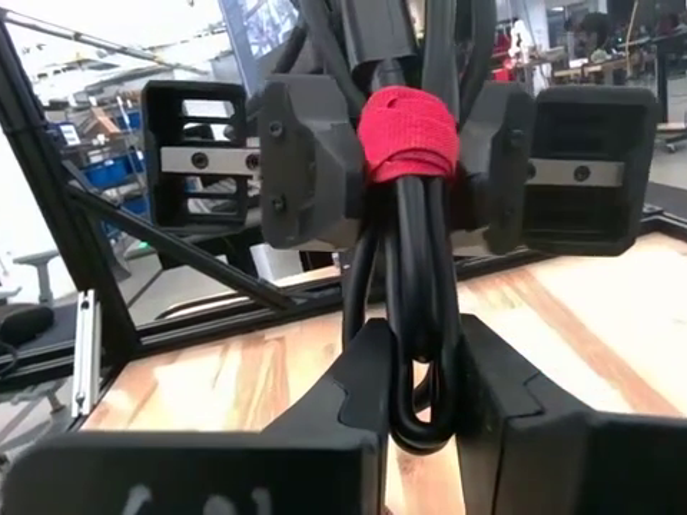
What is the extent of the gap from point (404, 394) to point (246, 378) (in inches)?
17.35

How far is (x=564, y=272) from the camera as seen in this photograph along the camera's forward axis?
0.56 meters

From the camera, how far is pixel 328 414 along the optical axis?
6.3 cm

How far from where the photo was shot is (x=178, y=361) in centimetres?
58.2

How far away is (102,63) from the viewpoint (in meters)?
4.31

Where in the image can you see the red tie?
(410, 136)

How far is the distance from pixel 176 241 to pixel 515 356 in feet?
1.84

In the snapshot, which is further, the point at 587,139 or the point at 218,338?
the point at 218,338

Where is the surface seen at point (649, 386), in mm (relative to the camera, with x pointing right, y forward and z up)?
(235, 343, -99)

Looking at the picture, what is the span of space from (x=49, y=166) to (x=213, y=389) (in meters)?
0.31

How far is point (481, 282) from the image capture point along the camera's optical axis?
581 millimetres

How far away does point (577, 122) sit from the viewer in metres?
0.16

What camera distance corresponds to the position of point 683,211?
585 millimetres

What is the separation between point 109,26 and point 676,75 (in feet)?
16.90

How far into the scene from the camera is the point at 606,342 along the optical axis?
40.8 centimetres

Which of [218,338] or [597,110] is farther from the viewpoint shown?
[218,338]

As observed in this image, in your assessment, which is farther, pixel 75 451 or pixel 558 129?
pixel 558 129

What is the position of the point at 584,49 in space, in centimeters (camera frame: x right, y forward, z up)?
(229.5, 429.1, 198.1)
